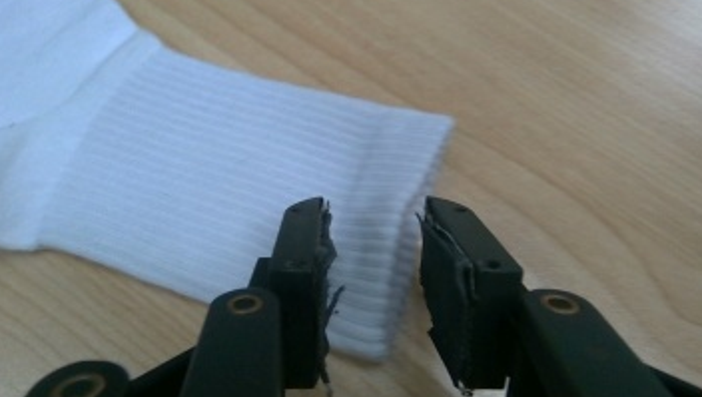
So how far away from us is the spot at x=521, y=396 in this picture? 7.0 centimeters
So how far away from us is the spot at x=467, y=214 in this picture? 8.9 centimeters
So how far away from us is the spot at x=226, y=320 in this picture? 6.4 centimeters
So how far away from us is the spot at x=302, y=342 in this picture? 7.4 centimeters
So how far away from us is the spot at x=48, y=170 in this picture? 13.2 centimeters
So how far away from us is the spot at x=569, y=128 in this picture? 13.7 centimeters
